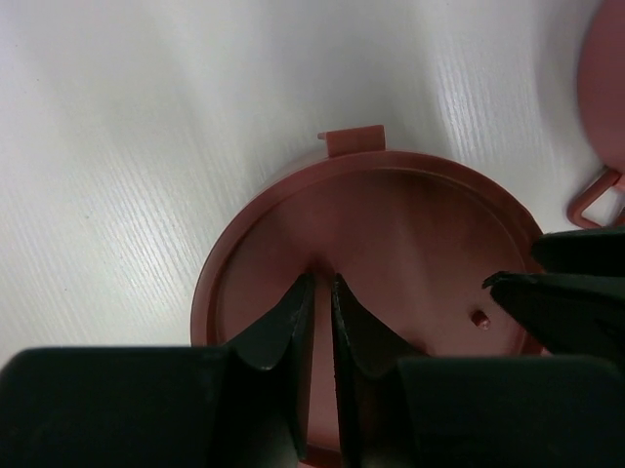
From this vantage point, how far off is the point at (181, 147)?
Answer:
219mm
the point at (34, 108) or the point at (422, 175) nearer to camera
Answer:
the point at (422, 175)
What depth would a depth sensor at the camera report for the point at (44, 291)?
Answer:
241mm
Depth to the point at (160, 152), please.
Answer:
219mm
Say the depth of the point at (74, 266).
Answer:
237mm
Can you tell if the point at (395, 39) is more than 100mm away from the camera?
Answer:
yes
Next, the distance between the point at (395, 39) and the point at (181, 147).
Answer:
134mm
